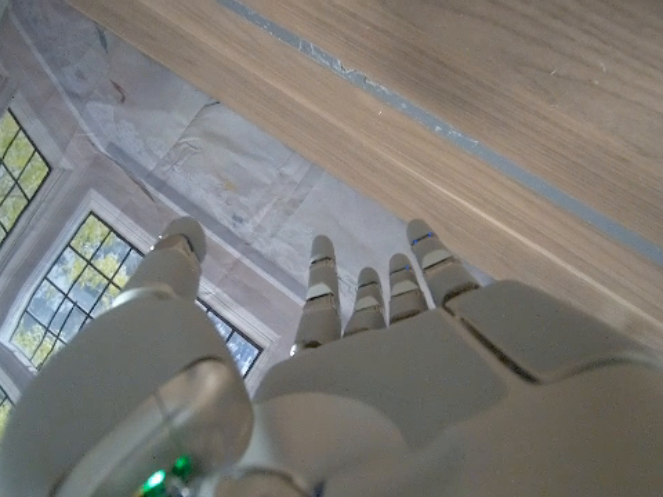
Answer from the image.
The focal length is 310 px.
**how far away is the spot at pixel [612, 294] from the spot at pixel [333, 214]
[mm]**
373 mm

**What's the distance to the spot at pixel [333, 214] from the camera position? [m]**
0.545 m

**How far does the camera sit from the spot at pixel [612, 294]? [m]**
0.374 m

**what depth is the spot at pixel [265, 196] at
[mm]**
547 mm

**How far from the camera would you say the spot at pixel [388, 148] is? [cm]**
37.6 cm

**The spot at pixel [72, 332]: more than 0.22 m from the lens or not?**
Yep

